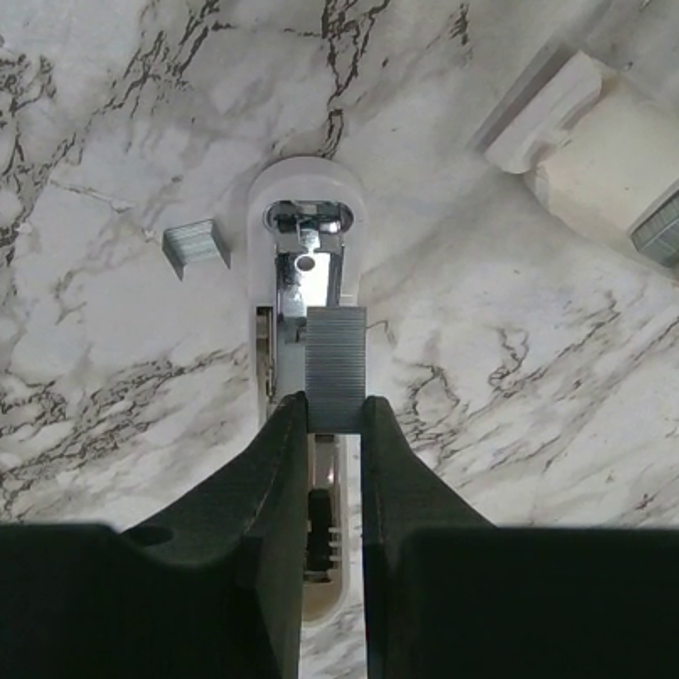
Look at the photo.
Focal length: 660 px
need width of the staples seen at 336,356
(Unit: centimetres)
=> about 1.2 cm
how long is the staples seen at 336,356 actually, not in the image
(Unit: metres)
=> about 0.027 m
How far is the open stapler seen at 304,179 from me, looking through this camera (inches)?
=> about 5.5 in
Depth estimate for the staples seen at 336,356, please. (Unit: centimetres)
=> about 13.9 cm
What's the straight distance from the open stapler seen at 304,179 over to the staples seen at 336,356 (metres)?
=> about 0.038 m
